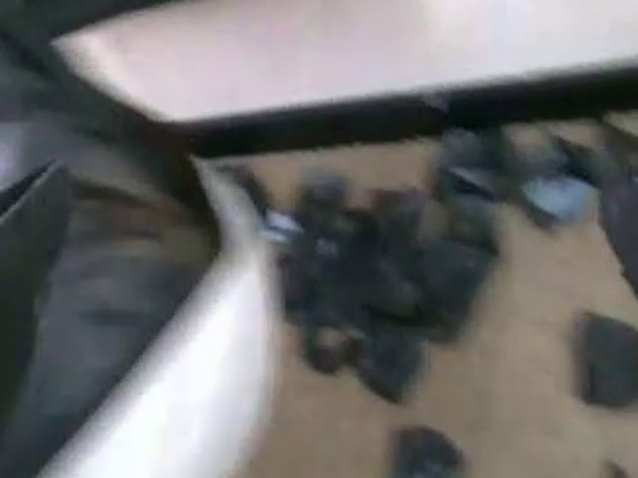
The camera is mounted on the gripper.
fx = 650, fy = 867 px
**I'd like to know the distance between point 452,70 and point 458,425. In centimeters, please.**
around 23.8 centimeters

**What's the z-distance of point 379,304 from the camera in centimeters?**
around 61.4 centimeters

**How far off is point 359,254 from whoever took this picture in centimeters?**
around 64.1 centimeters

